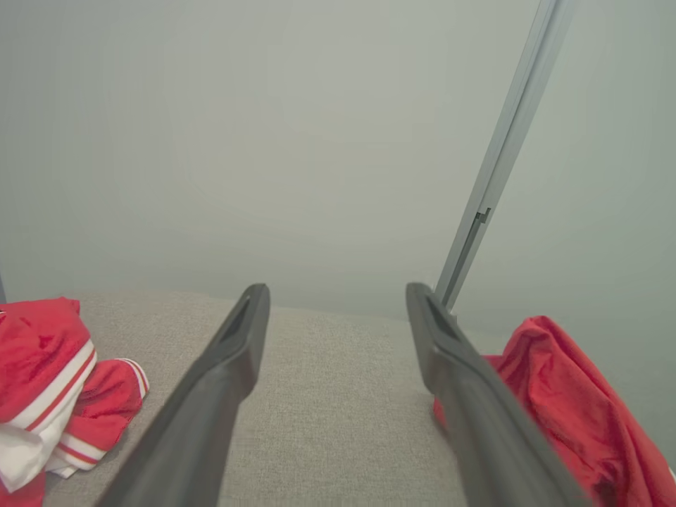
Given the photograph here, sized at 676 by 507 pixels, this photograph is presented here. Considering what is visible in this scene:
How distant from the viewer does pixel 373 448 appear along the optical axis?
27.5 cm

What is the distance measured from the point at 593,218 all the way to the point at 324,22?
0.69m

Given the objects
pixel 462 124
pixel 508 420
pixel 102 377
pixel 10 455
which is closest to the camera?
pixel 508 420

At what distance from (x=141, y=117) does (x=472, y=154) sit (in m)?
0.61

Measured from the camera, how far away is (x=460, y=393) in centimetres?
6.9

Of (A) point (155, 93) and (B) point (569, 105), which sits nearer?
(A) point (155, 93)

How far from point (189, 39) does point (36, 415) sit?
0.57 m

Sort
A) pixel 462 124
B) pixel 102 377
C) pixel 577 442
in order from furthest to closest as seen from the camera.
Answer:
1. pixel 462 124
2. pixel 102 377
3. pixel 577 442

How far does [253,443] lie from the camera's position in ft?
0.85

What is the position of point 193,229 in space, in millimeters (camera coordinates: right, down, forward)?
(-283, -47, 686)

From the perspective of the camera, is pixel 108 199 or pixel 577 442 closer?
pixel 577 442

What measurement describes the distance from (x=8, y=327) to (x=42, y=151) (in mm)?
544

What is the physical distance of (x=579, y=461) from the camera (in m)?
0.21

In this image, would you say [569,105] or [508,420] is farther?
[569,105]

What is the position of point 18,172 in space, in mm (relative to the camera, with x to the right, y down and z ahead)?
(-578, -147, 615)

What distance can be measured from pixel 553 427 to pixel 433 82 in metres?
0.58

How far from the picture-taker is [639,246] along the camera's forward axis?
0.79 meters

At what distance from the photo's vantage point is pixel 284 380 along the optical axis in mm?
329

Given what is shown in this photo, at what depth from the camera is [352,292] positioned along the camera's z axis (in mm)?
774

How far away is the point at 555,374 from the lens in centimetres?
24.5

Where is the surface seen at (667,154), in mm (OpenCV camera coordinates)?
(709, -215, 706)

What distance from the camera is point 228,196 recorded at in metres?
0.67

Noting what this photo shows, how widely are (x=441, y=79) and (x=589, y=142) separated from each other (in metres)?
0.35
